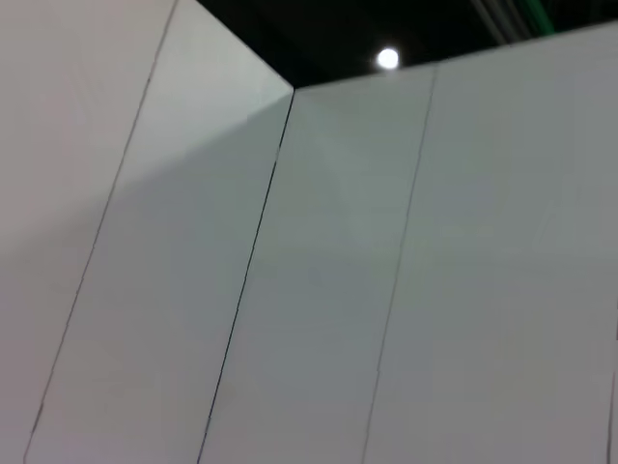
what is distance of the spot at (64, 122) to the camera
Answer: 1.01 metres
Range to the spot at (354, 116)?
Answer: 1.32 metres
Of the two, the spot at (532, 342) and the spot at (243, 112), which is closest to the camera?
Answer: the spot at (532, 342)
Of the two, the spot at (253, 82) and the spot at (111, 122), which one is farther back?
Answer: the spot at (253, 82)
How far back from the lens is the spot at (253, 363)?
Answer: 1.25 metres
